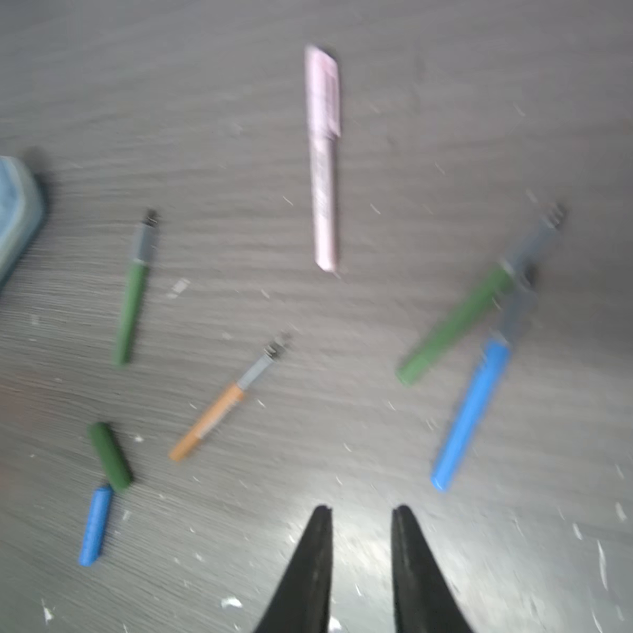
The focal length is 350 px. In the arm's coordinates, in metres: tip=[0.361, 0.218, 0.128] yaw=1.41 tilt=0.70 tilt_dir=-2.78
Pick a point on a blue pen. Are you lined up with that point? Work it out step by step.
Blue pen: pixel (472, 416)
Going straight down, the gripper lands at: (445, 445)
Offset right in the picture ≈ 0.015 m
Offset up in the picture ≈ 0.015 m
Picture right, in the arm's axes = (cos(yaw), sin(yaw)) = (cos(1.41), sin(1.41)) = (0.160, 0.987)
Picture up, in the arm's axes = (-sin(yaw), cos(yaw)) = (-0.987, 0.160)
Move = offset right · picture right + offset up · picture up = 0.015 · (0.160, 0.987) + 0.015 · (-0.987, 0.160) = (-0.012, 0.017) m
New position = tip + move = (0.361, 0.218) + (-0.012, 0.017) = (0.349, 0.235) m
Distance to move = √((-0.012)² + 0.017²) = 0.021 m
Lined up (within 0.02 m)? 0.021 ≥ 0.02, so no
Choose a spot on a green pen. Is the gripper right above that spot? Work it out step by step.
Green pen: pixel (457, 324)
Going straight down, the gripper lands at: (445, 445)
Offset right in the picture ≈ 0.007 m
Offset up in the picture ≈ 0.062 m
Picture right, in the arm's axes = (cos(yaw), sin(yaw)) = (cos(1.41), sin(1.41)) = (0.160, 0.987)
Picture up, in the arm's axes = (-sin(yaw), cos(yaw)) = (-0.987, 0.160)
Move = offset right · picture right + offset up · picture up = 0.007 · (0.160, 0.987) + 0.062 · (-0.987, 0.160) = (-0.060, 0.017) m
New position = tip + move = (0.361, 0.218) + (-0.060, 0.017) = (0.301, 0.235) m
Distance to move = √((-0.060)² + 0.017²) = 0.062 m
Lined up (within 0.02 m)? 0.062 ≥ 0.02, so no
